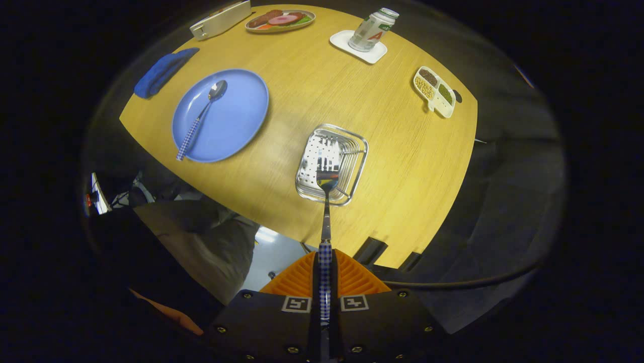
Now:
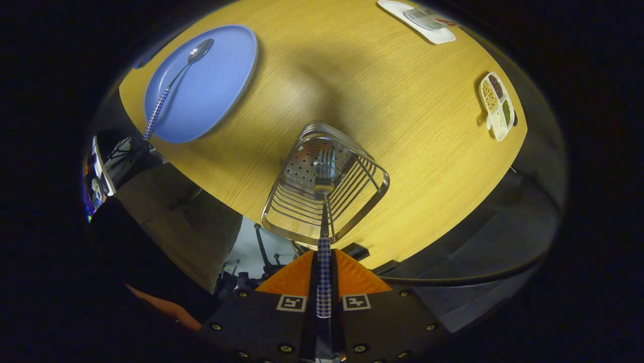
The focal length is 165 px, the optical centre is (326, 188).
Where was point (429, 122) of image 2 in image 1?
[387, 121]
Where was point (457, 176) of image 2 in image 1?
[428, 155]
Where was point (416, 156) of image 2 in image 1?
[387, 147]
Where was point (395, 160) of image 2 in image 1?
[373, 154]
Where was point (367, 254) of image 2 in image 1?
[385, 248]
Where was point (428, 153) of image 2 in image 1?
[395, 142]
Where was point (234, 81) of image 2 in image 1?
[252, 115]
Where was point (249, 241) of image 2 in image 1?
hidden
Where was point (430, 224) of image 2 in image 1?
[428, 204]
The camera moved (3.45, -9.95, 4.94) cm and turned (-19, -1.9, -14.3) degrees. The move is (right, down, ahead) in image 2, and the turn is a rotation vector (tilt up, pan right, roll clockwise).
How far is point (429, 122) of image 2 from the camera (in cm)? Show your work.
In image 1: (387, 121)
Lens distortion: too large to triangulate
Estimated depth ~ 17.8 cm
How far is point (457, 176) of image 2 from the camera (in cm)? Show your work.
In image 1: (428, 155)
Lens distortion: too large to triangulate
Estimated depth ~ 23.1 cm
